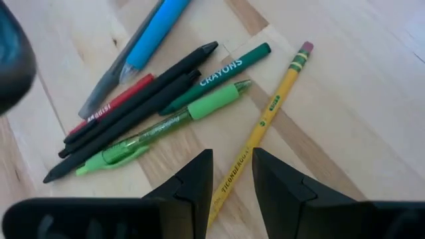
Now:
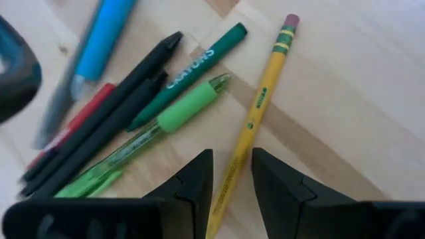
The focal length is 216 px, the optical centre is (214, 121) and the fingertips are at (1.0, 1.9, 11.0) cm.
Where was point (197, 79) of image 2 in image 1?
[224, 81]
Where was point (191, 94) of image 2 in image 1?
[218, 92]
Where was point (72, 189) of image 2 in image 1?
[104, 156]
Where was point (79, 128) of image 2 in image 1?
[119, 106]
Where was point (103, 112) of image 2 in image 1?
[143, 96]
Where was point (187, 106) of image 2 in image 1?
[213, 101]
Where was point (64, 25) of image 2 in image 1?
[119, 23]
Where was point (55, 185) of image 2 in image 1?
[89, 152]
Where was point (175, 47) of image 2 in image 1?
[210, 53]
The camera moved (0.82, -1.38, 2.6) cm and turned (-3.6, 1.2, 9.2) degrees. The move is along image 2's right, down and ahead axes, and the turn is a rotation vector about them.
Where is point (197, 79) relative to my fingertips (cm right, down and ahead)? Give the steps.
In image 1: (224, 81)
Lens distortion: small
Without the rotation = (224, 81) rotated by (3.6, -1.2, -9.2) degrees = (212, 66)
Shift in x = 212 - 197 = 15 px
Pixels from centre = 212 - 214 = -2 px
Depth = (focal length * move right - pixels from centre * move ahead) / shift = (216 * 0.82 - (-2) * 2.6) / 15 = (177.12 - (-5.2)) / 15 = 182.32 / 15 = 12.2 cm
Right of the camera = (x - centre x) * depth / focal length = (197 - 214) * 12.2 / 216 = -1.0 cm
Down from the camera = (y - centre y) * depth / focal length = (79 - 121) * 12.2 / 216 = -2.4 cm
Offset = (right, down, depth) - fingertips = (-1.0, -2.4, 12.2) - (1.0, 1.9, 11.0) = (-2.0, -4.3, 1.2) cm
Between the fingers? no
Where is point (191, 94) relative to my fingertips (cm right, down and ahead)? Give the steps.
In image 1: (218, 92)
Lens distortion: small
Without the rotation = (218, 92) rotated by (3.6, -1.2, -9.2) degrees = (208, 78)
Shift in x = 208 - 191 = 17 px
Pixels from centre = 208 - 214 = -6 px
Depth = (focal length * move right - pixels from centre * move ahead) / shift = (216 * 0.82 - (-6) * 2.6) / 17 = (177.12 - (-15.6)) / 17 = 192.72 / 17 = 11.3 cm
Right of the camera = (x - centre x) * depth / focal length = (191 - 214) * 11.3 / 216 = -1.2 cm
Down from the camera = (y - centre y) * depth / focal length = (94 - 121) * 11.3 / 216 = -1.4 cm
Offset = (right, down, depth) - fingertips = (-1.2, -1.4, 11.3) - (1.0, 1.9, 11.0) = (-2.2, -3.3, 0.3) cm
Between the fingers? no
